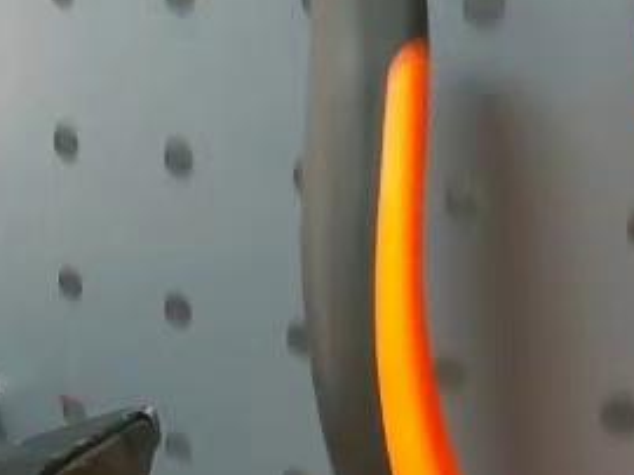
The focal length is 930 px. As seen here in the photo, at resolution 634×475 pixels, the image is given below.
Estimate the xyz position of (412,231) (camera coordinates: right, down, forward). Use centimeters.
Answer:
(1.0, 0.0, 9.6)

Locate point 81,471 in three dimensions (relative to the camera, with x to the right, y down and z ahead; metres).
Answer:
(-0.021, 0.021, 0.082)

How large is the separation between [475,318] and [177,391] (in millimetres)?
57

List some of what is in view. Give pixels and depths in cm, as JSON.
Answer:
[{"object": "pliers", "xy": [407, 382], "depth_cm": 9.6}]

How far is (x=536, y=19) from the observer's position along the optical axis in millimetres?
117

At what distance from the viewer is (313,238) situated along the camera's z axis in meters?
0.100

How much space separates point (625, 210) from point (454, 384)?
0.114ft

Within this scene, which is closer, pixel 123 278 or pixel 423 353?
pixel 423 353

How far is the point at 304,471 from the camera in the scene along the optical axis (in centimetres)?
14.7

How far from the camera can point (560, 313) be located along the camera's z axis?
0.120 meters

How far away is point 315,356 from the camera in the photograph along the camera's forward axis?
0.101m

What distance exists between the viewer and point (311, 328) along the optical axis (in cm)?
10.1

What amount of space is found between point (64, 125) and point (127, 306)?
32mm

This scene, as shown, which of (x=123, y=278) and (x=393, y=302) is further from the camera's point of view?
(x=123, y=278)

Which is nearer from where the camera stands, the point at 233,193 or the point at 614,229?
the point at 614,229

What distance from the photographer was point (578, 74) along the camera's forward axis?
11.4cm

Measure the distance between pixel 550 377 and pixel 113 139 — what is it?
81 millimetres

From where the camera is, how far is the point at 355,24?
9.9 centimetres
